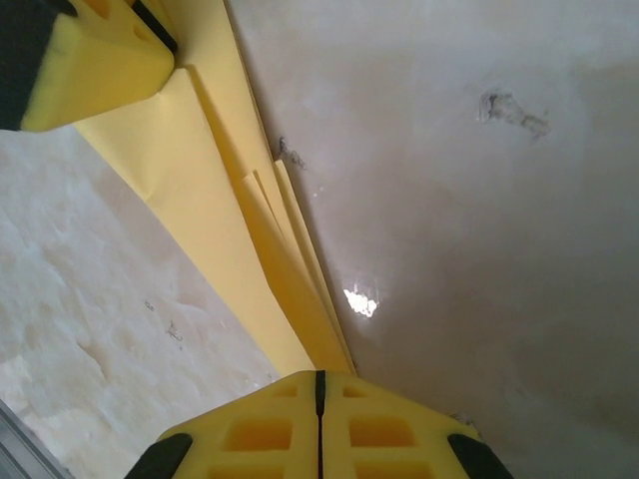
Prompt: Based on the hand-eye camera, up or down to aim at the paper at (x=190, y=147)?
Response: up

Prompt: Along the approach axis only, how far from the fingertips to the paper at (x=190, y=147), in cm? Number only.
Response: 5

Prompt: For the paper at (x=190, y=147), what's the left/right correction for the gripper, in cm?
Response: left 4

